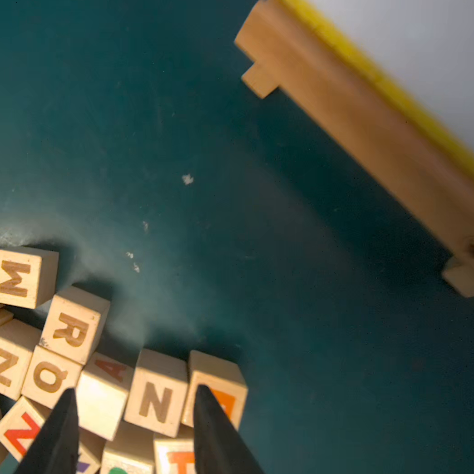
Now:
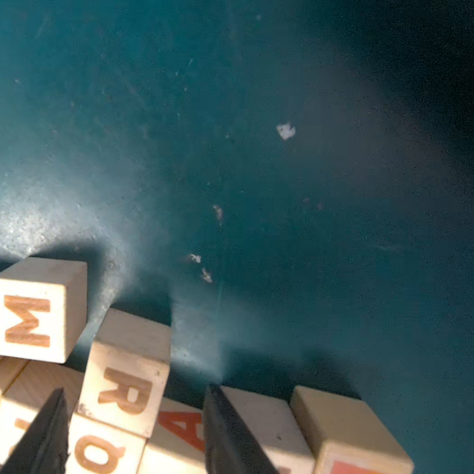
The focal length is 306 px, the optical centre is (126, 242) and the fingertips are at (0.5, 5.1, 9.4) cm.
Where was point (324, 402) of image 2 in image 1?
[205, 357]
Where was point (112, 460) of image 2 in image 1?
[58, 381]
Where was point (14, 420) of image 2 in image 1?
out of view
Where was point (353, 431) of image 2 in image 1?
[216, 369]
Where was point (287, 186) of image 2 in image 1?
[188, 213]
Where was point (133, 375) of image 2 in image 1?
[77, 319]
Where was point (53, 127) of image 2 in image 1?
[47, 164]
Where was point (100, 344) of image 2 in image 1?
[59, 297]
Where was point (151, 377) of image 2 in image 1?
[88, 320]
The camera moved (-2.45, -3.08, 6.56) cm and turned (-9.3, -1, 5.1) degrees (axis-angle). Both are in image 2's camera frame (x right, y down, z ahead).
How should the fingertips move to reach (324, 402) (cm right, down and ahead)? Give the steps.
Same point in image 1: (205, 357)
Lens distortion: small
With the camera's turn undone = (205, 357) rotated by (9.3, 1, -5.1) degrees = (215, 296)
Disparity in x = 215 - 324 = -109 px
Pixels from centre = 215 - 126 = 89 px
Depth = (focal length * move right - pixels from centre * move ahead) / disparity = (306 * (-2.45) - 89 * 6.56) / (-109) = (-749.7 - 583.84) / (-109) = -1333.54 / (-109) = 12.2 cm
Right of the camera: about 7.9 cm
Down from the camera: about 6.0 cm
From the fingertips = (right, down, depth) - fingertips = (7.9, 6.0, 12.2) - (0.5, 5.1, 9.4) = (7.4, 0.9, 2.8) cm
Between the fingers? no
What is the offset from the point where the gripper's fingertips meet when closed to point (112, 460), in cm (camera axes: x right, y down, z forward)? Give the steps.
Same point in image 1: (58, 381)
Lens distortion: small
With the camera's turn undone = (58, 381) rotated by (9.3, 1, -5.1) degrees = (77, 329)
Disparity in y = 329 - 460 = -131 px
Pixels from centre = 329 - 242 = 87 px
Depth = (focal length * move down - pixels from centre * move ahead) / disparity = (306 * (-3.08) - 87 * 6.56) / (-131) = (-942.48 - 570.72) / (-131) = -1513.2 / (-131) = 11.6 cm
Right of the camera: about -0.5 cm
Down from the camera: about 7.8 cm
From the fingertips = (right, down, depth) - fingertips = (-0.5, 7.8, 11.6) - (0.5, 5.1, 9.4) = (-1.0, 2.7, 2.2) cm
Between the fingers? no
